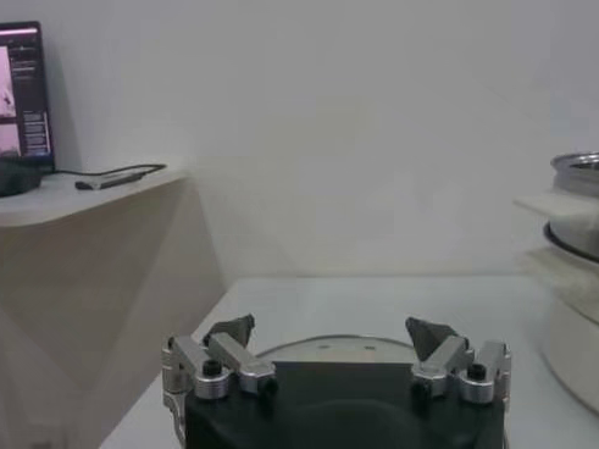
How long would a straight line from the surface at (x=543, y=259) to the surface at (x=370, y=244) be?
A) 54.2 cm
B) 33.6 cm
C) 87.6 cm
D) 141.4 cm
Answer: B)
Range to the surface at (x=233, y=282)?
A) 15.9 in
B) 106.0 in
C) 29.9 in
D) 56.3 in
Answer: C)
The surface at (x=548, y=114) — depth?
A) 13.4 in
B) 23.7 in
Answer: B)
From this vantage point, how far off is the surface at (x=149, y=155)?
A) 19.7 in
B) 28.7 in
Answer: B)
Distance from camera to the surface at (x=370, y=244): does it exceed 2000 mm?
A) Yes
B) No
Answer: B)
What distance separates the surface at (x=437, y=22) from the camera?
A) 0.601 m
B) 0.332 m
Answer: A)
